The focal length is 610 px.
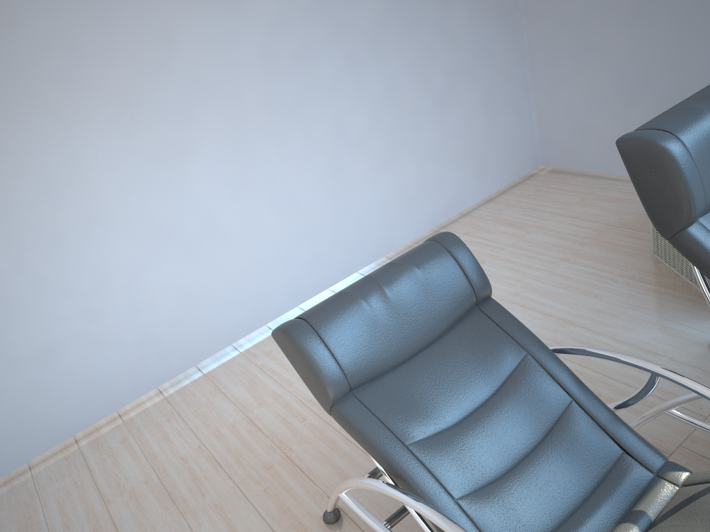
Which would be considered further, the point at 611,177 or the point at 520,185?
the point at 520,185

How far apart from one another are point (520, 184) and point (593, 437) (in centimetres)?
328

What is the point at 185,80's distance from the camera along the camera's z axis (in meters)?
3.23

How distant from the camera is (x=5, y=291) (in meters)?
2.97

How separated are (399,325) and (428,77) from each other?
2.61m

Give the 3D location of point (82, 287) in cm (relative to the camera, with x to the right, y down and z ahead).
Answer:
(-140, 11, 317)

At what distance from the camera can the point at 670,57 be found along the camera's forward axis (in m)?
3.77

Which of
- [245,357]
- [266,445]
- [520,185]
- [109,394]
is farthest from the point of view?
[520,185]

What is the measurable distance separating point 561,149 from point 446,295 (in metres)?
3.14

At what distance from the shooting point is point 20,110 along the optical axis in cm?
283

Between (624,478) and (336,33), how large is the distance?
114 inches

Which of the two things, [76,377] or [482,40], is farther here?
[482,40]

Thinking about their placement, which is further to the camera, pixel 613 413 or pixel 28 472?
pixel 28 472

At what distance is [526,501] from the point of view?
68.8 inches

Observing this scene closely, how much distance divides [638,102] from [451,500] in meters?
3.36

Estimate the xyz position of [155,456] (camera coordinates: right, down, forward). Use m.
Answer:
(-0.99, 0.95, 3.05)

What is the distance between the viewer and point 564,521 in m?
1.74

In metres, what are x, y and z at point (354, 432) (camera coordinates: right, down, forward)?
(0.00, 0.49, 1.82)

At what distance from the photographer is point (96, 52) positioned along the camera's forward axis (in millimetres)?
2957

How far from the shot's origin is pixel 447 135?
4351 millimetres

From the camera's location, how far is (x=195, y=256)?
3487mm

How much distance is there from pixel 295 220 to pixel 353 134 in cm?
67

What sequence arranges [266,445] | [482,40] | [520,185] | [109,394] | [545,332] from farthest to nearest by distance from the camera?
[520,185] > [482,40] > [109,394] > [545,332] > [266,445]
